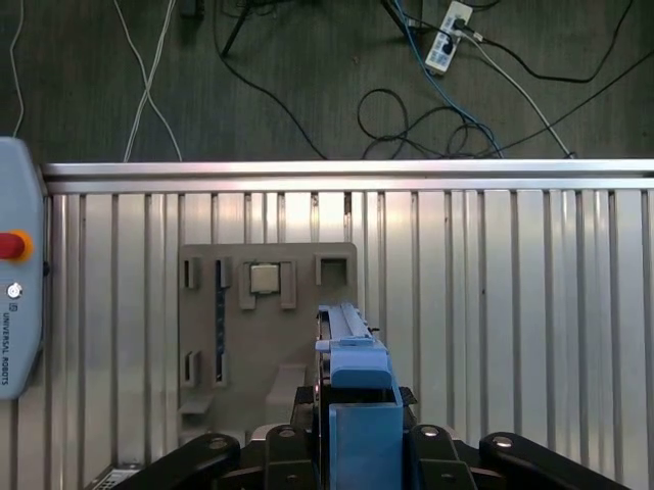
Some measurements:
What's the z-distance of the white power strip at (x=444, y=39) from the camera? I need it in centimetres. 131.8 cm or so.
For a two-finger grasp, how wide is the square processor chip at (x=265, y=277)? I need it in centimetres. 3.3 cm wide.
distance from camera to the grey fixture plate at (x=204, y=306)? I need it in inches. Depth: 18.6 in.
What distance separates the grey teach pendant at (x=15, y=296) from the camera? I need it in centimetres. Looks like 44.6 cm.
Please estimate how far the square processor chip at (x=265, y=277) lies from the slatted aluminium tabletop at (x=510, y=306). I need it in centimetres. Roughly 29.3 cm.
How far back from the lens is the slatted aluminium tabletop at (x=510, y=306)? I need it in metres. The depth is 0.483 m.
